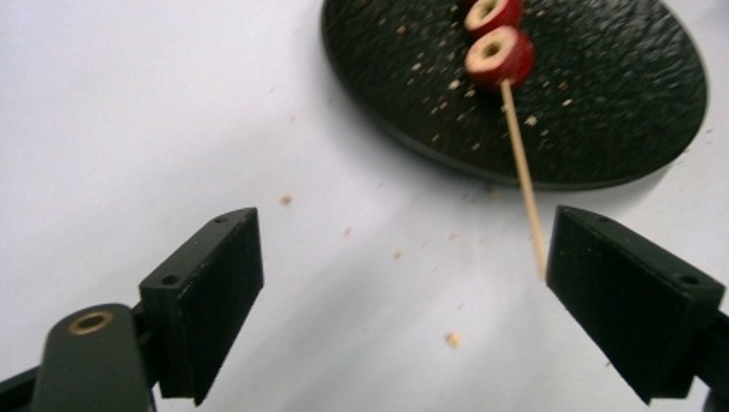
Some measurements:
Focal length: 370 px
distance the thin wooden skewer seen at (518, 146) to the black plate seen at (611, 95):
7.6 centimetres.
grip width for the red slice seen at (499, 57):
3.2 centimetres.
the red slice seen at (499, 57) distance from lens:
18.1 centimetres.
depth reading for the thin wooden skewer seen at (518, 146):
17.1 centimetres.
